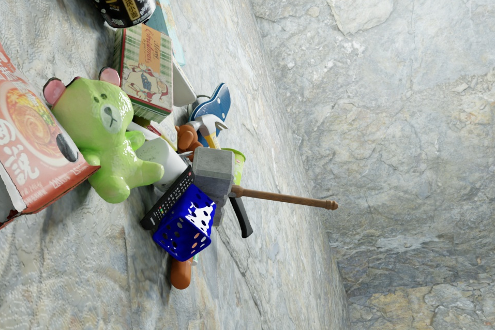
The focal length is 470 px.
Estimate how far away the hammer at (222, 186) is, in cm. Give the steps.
Edges: (198, 147), (331, 210)
Actual size parallel to the image plane: about 31.1 cm
Apparent size = sqrt((331 - 198)^2 + (210 - 147)^2) = 147 px
Depth = focal length * actual size / apparent size = 470 * 31.1 / 147 = 99.4 cm
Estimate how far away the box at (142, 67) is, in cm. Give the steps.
Edges: (141, 23), (143, 118)
Actual size parallel to the image plane: about 18.2 cm
Apparent size = sqrt((143 - 141)^2 + (118 - 23)^2) = 95 px
Depth = focal length * actual size / apparent size = 470 * 18.2 / 95 = 90.0 cm
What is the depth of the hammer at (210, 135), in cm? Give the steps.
Edges: (192, 120), (251, 233)
Actual size parallel to the image plane: about 31.3 cm
Apparent size = sqrt((251 - 192)^2 + (233 - 120)^2) = 127 px
Depth = focal length * actual size / apparent size = 470 * 31.3 / 127 = 115.8 cm
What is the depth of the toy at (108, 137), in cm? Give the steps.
Edges: (57, 78), (119, 203)
Actual size parallel to the image plane: about 20.9 cm
Apparent size = sqrt((119 - 57)^2 + (203 - 78)^2) = 140 px
Depth = focal length * actual size / apparent size = 470 * 20.9 / 140 = 70.2 cm
